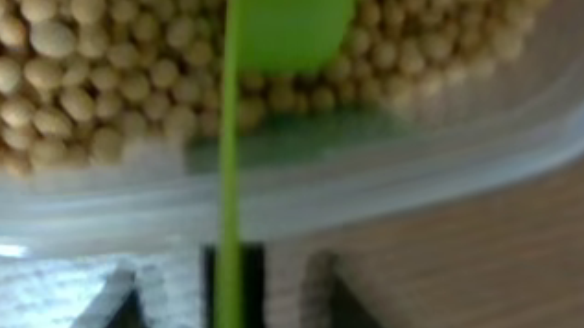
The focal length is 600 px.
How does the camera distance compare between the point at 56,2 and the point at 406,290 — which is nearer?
the point at 56,2

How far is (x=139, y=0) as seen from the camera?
0.368 ft

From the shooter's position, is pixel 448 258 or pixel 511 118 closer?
pixel 511 118

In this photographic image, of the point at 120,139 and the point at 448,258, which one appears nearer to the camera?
the point at 120,139

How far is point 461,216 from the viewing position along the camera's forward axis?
0.20m

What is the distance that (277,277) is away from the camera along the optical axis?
19.3cm

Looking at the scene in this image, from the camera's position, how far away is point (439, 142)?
4.66 inches

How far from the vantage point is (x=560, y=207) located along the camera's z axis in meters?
0.21

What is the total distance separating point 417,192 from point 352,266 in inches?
3.37

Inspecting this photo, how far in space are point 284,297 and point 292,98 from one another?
8.8cm

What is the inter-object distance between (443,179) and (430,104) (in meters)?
0.02

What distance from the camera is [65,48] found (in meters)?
0.11

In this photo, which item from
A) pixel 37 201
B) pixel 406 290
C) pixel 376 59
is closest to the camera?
pixel 37 201

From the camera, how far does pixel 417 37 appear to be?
13.0 cm

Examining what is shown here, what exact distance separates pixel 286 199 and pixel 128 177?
3.0cm

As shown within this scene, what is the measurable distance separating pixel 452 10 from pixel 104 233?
85 millimetres

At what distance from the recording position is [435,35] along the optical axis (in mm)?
129

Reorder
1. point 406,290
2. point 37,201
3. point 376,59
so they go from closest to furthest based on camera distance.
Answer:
point 37,201, point 376,59, point 406,290

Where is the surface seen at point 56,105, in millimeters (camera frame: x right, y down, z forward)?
(-45, -11, 110)

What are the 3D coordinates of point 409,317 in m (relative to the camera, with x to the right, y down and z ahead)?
(0.038, 0.050, 0.206)

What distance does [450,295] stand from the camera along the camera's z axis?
0.21 meters

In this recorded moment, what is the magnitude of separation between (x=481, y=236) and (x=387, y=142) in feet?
0.32

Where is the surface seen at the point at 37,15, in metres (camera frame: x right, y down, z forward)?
(-0.048, -0.028, 0.105)
